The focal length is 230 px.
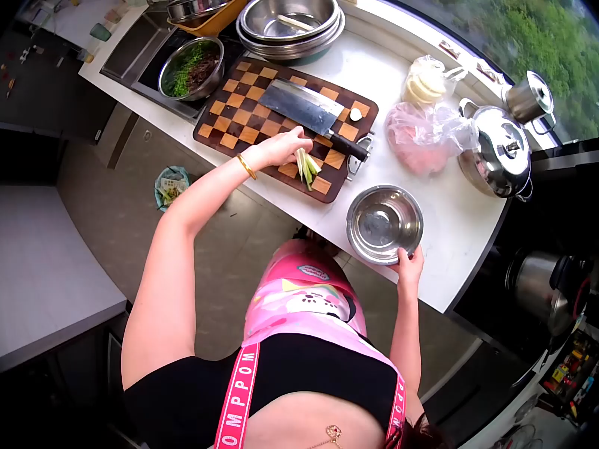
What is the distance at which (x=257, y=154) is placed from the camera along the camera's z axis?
1.355ft

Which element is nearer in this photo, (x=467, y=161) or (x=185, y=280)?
(x=185, y=280)

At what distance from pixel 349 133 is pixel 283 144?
170mm

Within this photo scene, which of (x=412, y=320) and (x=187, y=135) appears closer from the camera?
(x=412, y=320)

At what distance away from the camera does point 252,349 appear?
227 mm

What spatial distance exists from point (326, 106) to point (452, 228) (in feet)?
1.495

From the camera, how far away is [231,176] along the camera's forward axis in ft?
1.225

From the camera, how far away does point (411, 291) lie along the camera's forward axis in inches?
16.07

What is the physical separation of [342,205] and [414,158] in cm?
21.7

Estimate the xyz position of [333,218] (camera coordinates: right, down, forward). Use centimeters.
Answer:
(8.4, -1.3, 56.1)

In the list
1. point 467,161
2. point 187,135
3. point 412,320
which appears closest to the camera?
point 412,320

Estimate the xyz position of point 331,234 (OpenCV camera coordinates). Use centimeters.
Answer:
(7.8, 2.5, 56.1)

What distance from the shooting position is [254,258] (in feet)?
4.424

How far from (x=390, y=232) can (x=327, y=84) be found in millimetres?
408

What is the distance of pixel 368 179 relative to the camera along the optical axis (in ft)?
1.794

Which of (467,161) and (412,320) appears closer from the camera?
(412,320)

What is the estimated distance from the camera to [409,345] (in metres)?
0.371

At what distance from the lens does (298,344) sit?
0.791ft

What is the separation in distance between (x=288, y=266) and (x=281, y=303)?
0.688 feet

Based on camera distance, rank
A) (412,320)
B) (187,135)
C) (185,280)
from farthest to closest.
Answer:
1. (187,135)
2. (412,320)
3. (185,280)

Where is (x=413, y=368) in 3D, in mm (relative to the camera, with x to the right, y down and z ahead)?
(219, 283, 344)

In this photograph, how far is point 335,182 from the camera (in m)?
0.529

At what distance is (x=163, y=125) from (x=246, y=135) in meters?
0.328
